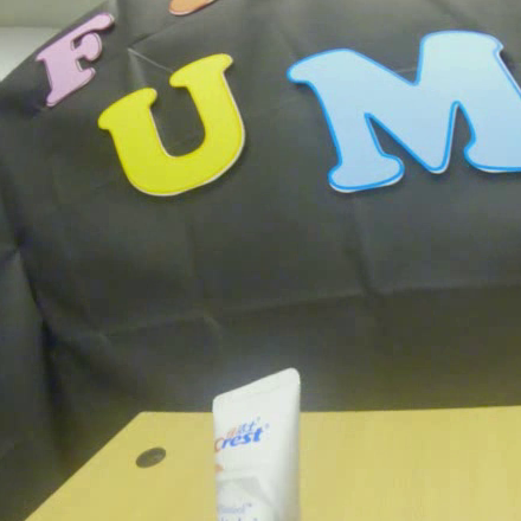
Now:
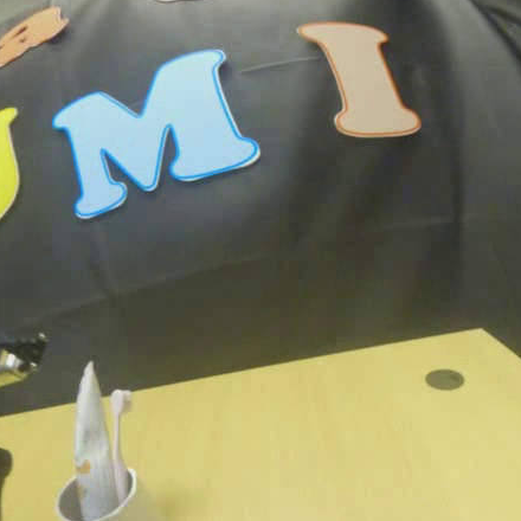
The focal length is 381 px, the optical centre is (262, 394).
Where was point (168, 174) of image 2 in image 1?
[461, 159]
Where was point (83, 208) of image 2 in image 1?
[340, 180]
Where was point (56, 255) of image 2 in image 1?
[295, 232]
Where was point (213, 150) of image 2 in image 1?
[517, 143]
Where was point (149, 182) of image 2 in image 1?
[437, 163]
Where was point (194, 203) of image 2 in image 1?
[491, 200]
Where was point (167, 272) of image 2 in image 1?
[454, 276]
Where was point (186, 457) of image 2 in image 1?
out of view
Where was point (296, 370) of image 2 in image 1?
out of view
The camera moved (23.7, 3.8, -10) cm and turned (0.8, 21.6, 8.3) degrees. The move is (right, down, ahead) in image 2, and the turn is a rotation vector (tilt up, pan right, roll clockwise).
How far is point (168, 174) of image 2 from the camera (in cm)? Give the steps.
Same point in image 1: (461, 159)
Lens distortion: too large to triangulate
Depth by eye: about 57.0 cm
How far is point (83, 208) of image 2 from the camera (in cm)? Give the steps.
Same point in image 1: (340, 180)
Lens distortion: too large to triangulate
Depth by eye: about 61.8 cm
